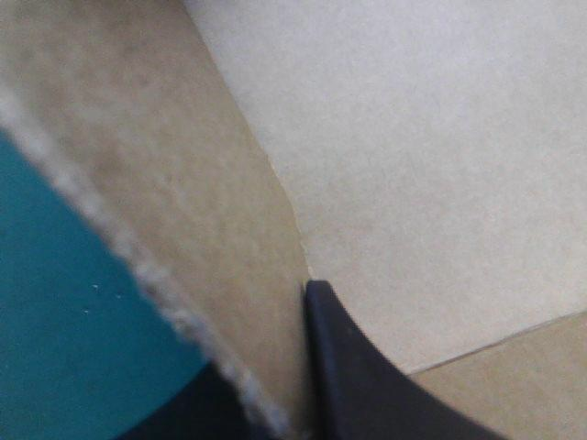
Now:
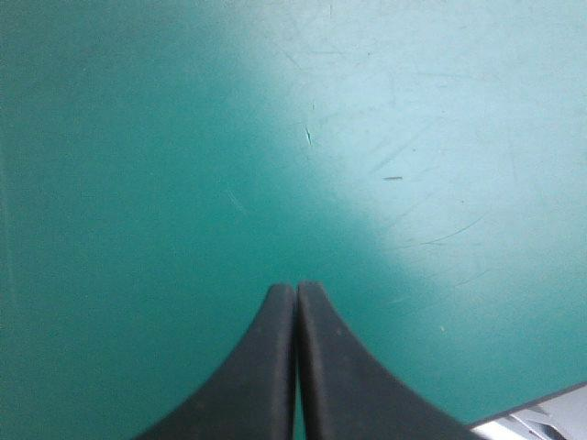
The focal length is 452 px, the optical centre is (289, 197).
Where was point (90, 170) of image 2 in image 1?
out of view
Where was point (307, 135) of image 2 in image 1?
out of view
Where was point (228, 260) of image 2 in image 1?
out of view
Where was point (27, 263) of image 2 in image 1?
out of view
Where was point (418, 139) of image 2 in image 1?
out of view
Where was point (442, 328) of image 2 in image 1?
out of view
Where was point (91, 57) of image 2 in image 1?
out of view
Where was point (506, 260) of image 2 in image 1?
out of view
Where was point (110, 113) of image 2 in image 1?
out of view
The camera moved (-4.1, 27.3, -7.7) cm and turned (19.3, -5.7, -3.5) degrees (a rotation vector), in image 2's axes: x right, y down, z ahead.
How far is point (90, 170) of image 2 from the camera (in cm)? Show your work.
In image 1: out of view, so can't triangulate
Estimated depth ≈ 25.5 cm
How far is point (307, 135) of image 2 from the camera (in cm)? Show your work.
In image 1: out of view, so can't triangulate
Estimated depth ≈ 24.2 cm
